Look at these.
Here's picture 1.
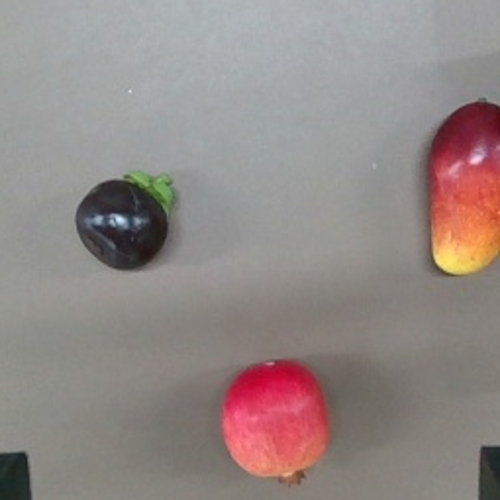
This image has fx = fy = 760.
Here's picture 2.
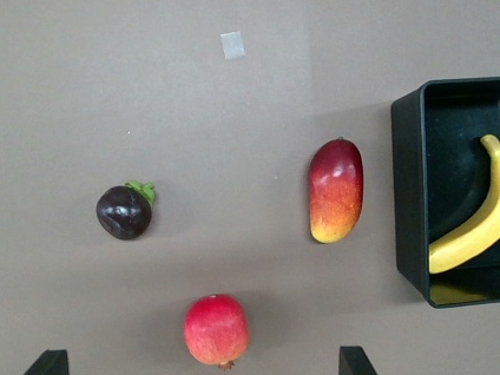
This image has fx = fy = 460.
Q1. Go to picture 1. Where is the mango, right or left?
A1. right

